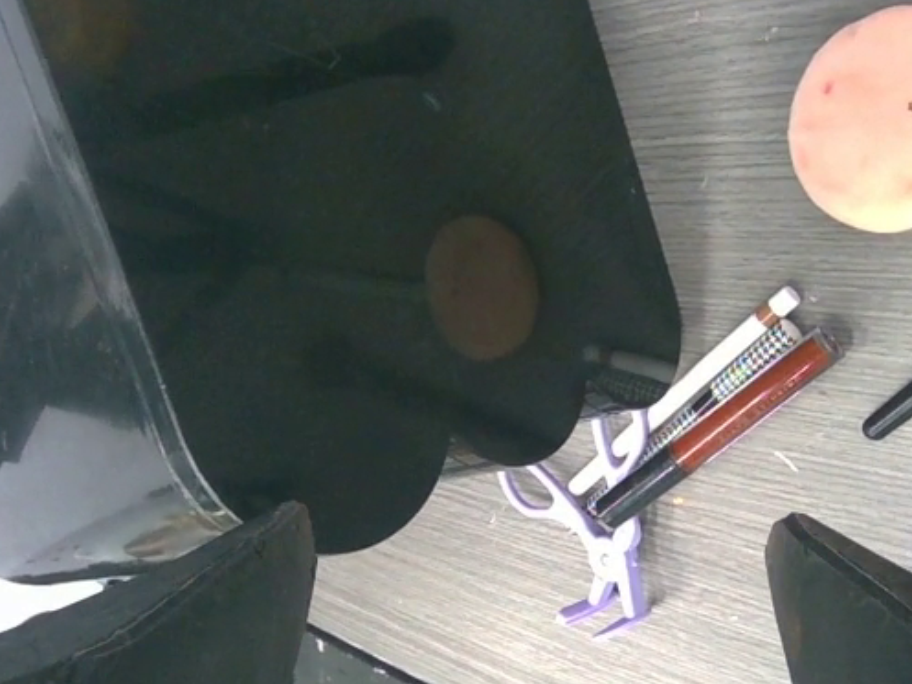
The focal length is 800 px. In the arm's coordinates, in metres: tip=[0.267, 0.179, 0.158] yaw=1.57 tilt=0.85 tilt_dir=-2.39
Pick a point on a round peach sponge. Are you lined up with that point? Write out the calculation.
Round peach sponge: pixel (901, 107)
Spot straight below the gripper: (804, 391)
Error right in the image ≈ 0.021 m
Error up in the image ≈ 0.084 m
Image right, in the arm's axes = (cos(yaw), sin(yaw)) = (cos(1.57), sin(1.57)) = (0.001, 1.000)
Image up, in the arm's axes = (-sin(yaw), cos(yaw)) = (-1.000, 0.001)
Move = error right × image right + error up × image up = 0.021 × (0.001, 1.000) + 0.084 × (-1.000, 0.001) = (-0.084, 0.021) m
Target = tip + move = (0.267, 0.179) + (-0.084, 0.021) = (0.183, 0.200) m
Distance to move = √((-0.084)² + 0.021²) = 0.087 m
Lined up (within 0.02 m)? 0.087 ≥ 0.02, so no
